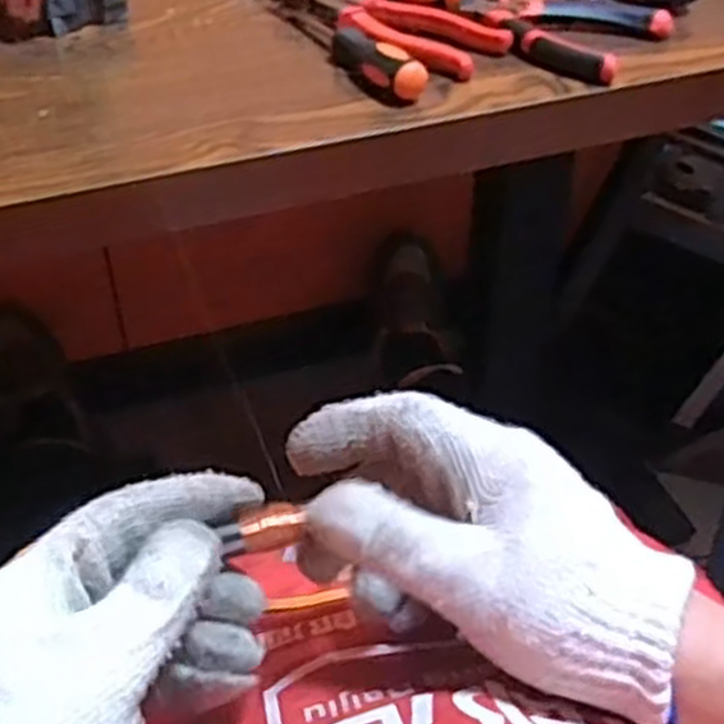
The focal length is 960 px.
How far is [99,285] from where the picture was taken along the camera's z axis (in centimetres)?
134.3

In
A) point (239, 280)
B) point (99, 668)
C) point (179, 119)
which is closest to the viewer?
point (99, 668)

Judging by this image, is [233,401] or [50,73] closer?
[50,73]

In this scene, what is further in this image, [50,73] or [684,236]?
[684,236]

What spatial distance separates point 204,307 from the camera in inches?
56.14

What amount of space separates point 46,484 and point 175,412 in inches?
7.82

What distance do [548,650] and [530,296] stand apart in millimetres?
912

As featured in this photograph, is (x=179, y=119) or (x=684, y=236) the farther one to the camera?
(x=684, y=236)

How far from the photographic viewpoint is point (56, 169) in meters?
0.559

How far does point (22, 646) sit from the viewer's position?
28.8 cm

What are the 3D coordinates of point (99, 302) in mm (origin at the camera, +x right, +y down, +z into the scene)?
(-374, -85, 1353)

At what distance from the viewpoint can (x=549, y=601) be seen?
319mm

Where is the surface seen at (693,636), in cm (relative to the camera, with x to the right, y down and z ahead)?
(11.0, 9.2, 32.6)

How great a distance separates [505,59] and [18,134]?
32.9cm

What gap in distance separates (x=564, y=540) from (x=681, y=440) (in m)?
1.028

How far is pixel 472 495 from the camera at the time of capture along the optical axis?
34.1 cm

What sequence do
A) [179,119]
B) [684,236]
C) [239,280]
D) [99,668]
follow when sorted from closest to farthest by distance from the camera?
1. [99,668]
2. [179,119]
3. [684,236]
4. [239,280]

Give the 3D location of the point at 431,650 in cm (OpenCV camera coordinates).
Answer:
(2.8, 11.4, 37.9)

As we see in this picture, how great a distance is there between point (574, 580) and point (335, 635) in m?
0.113

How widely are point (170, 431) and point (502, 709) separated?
93.9cm

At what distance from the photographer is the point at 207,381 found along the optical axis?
1.222 meters

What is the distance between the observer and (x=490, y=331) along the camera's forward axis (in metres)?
1.215

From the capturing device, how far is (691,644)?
1.068ft
